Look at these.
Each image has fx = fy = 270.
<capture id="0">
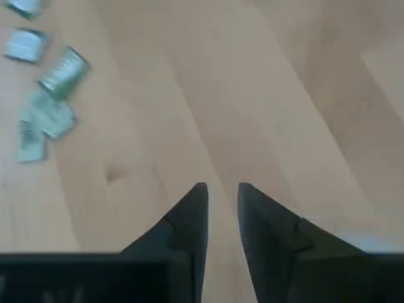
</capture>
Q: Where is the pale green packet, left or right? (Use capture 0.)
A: left
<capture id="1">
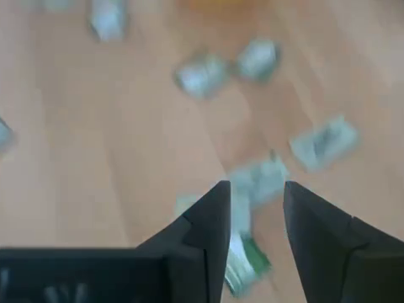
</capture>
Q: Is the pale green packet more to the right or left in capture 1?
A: right
